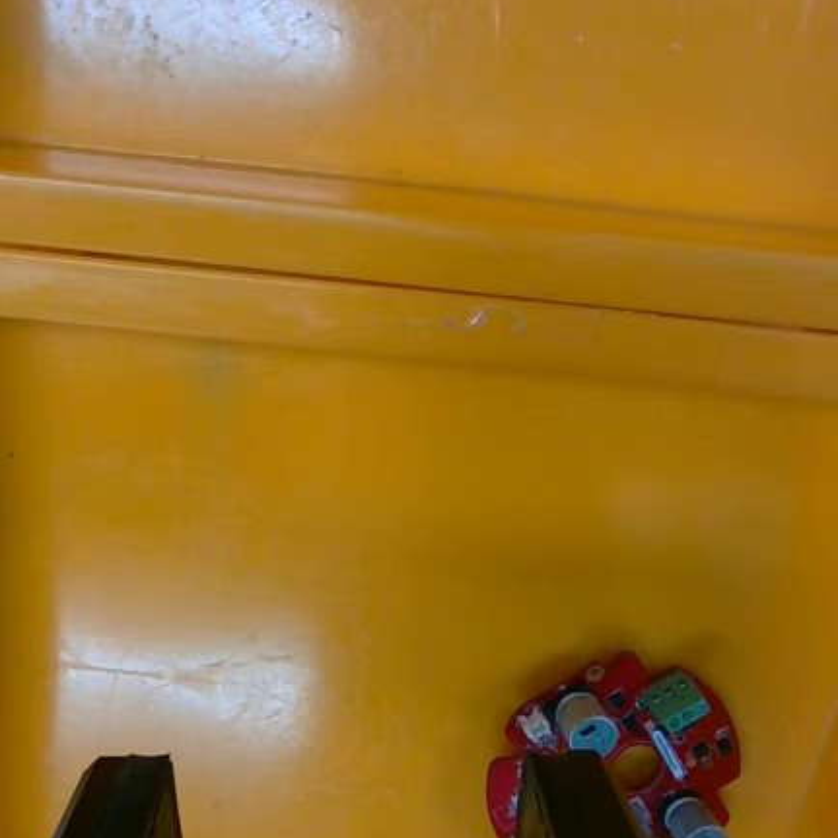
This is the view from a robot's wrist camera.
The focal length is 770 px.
Prompt: Can you estimate how wide the green terminal block actually is? Measure in centimetres. Just the number.
Response: 1.7

Prompt: how far away is the red circuit board from the camera in this shot
Measure in centimetres. Just the number.
Response: 26.2

Prompt: If you stretched a string from the green terminal block at (x=673, y=700) straight to the red circuit board at (x=710, y=753), how long would it be? Measure in centimetres. Just the number.
Response: 3.2

